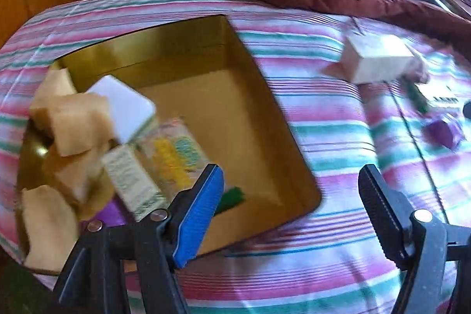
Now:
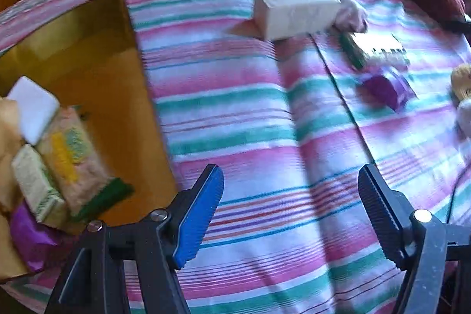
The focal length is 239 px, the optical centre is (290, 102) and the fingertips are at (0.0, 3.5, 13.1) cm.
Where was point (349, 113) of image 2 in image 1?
[418, 149]
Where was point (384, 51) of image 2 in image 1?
[442, 100]
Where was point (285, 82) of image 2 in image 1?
[369, 120]
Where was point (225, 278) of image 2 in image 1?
[325, 276]
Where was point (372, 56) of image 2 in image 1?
[433, 104]
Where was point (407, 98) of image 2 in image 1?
[460, 139]
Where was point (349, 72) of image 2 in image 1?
[416, 116]
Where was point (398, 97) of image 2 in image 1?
[453, 138]
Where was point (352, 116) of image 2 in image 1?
[420, 152]
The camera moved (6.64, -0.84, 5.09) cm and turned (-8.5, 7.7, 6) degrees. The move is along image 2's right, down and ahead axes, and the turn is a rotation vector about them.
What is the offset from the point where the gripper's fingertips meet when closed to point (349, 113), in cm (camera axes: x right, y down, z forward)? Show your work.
In image 1: (418, 149)
Lens distortion: too large to triangulate
Depth by eye ≈ 24.3 cm
Right of the camera = (x - centre x) * depth / focal length = (349 - 290) * 24.3 / 239 = 6.0 cm
Down from the camera = (y - centre y) * depth / focal length = (113 - 102) * 24.3 / 239 = 1.1 cm
From the fingertips = (right, down, depth) - fingertips = (6.0, 1.1, 24.3) - (0.0, 3.5, 13.1) = (6.0, -2.4, 11.2) cm
If I closed now, would that point be between the fingertips? no
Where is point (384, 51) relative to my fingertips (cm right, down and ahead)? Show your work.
In image 1: (442, 100)
Lens distortion: too large to triangulate
Depth by eye ≈ 30.3 cm
Right of the camera ≈ 12.8 cm
Down from the camera ≈ -6.9 cm
From the fingertips = (right, down, depth) - fingertips = (12.8, -6.9, 30.3) - (0.0, 3.5, 13.1) = (12.8, -10.4, 17.2) cm
If I closed now, would that point be between the fingertips? no
